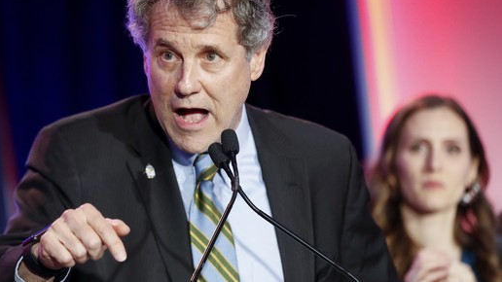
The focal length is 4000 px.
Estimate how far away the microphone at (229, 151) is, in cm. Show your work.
Opposite edges: (229, 128), (236, 179)
Actual size across the line of sight ≈ 7.0 cm
Apparent size = √((236 - 229)² + (179 - 128)²) = 51 px
Distance = focal length · actual size / apparent size = 4000 · 7.0 / 51 = 549.0 cm
